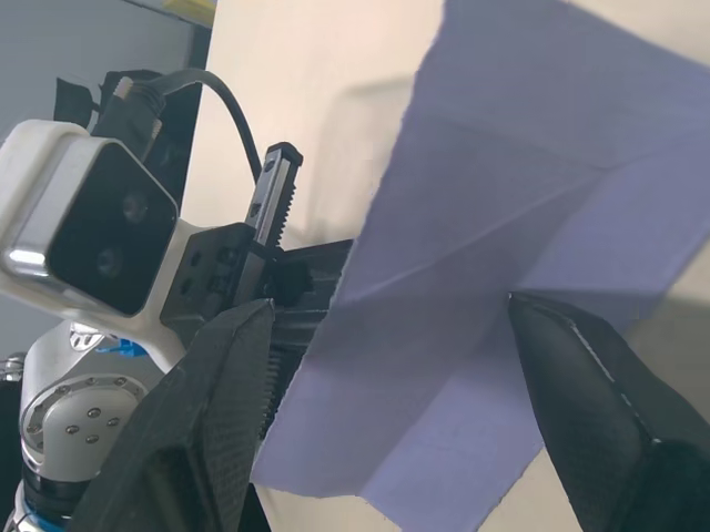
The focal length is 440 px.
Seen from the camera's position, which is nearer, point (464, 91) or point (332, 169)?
point (464, 91)

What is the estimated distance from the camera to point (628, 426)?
0.061 metres

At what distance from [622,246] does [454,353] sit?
0.144 feet

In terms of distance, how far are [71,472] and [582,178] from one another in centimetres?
26.3

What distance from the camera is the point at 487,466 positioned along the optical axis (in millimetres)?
116

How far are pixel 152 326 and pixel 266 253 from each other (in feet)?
0.143

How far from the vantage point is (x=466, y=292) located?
9.5 cm

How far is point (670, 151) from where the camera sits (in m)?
0.088

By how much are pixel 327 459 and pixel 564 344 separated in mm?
65

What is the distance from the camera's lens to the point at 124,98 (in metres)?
0.135

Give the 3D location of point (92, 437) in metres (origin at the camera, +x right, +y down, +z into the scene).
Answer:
(-0.132, 0.088, 0.216)

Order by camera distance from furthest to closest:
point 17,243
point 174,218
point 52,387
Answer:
point 52,387, point 174,218, point 17,243

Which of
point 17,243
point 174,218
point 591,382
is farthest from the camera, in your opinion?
point 174,218

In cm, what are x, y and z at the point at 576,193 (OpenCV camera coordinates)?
(4.7, -1.5, 9.1)

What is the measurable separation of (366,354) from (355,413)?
19mm

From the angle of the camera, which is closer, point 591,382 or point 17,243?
point 591,382

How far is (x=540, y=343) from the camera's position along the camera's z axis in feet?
0.278

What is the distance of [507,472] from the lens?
0.115 m

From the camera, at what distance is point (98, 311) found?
121 mm

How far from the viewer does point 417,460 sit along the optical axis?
4.64 inches

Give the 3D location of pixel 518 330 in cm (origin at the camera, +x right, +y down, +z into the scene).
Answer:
(3.6, 1.5, 9.4)

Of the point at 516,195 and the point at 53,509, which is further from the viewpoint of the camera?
the point at 53,509

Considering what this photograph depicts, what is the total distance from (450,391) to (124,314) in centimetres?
9.3
